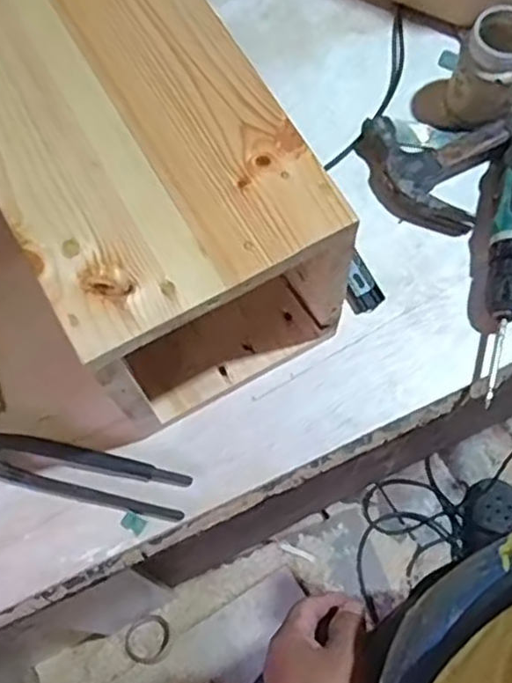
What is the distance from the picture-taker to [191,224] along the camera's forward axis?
428 mm

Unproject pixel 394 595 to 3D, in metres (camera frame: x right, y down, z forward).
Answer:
(0.267, 0.489, 1.270)

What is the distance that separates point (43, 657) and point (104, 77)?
3.617 ft

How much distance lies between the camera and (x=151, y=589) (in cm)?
123.9

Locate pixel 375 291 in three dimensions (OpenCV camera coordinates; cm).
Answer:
(10.9, -4.4, 62.4)

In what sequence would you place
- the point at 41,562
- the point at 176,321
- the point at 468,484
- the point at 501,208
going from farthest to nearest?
1. the point at 468,484
2. the point at 501,208
3. the point at 41,562
4. the point at 176,321

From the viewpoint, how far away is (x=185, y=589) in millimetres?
1252

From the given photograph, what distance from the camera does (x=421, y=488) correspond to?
4.410ft

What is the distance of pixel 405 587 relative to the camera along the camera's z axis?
1275 mm

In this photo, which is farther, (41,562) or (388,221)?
(388,221)

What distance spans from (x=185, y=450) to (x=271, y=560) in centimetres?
78.9

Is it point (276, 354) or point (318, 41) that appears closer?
point (276, 354)

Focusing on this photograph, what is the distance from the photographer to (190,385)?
587 millimetres

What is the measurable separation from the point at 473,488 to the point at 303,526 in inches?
13.41

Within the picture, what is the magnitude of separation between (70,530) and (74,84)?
1.118ft

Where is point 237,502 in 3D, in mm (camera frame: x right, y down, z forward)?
(-16, 138, 574)

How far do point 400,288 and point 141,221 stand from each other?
0.953ft

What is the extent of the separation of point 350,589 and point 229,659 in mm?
265

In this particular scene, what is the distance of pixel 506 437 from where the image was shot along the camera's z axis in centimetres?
136.7

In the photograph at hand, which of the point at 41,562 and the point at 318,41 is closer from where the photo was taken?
the point at 41,562

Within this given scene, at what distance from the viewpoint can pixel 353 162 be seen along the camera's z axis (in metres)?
0.69

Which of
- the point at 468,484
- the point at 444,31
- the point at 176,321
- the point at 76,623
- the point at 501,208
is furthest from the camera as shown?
the point at 468,484

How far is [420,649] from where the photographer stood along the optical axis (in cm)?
35.4
